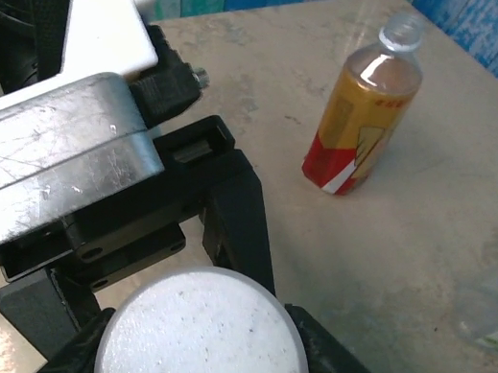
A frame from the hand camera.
Edge to edge, how wide is the amber bottle at <360, 115>? Report lengths in inches.

2.5

What is the longest dimension of the amber bottle at <360, 115>? Report lengths in inches.

7.0

At what distance from the camera does the amber bottle at <360, 115> appear? Report lengths in inches.

12.7

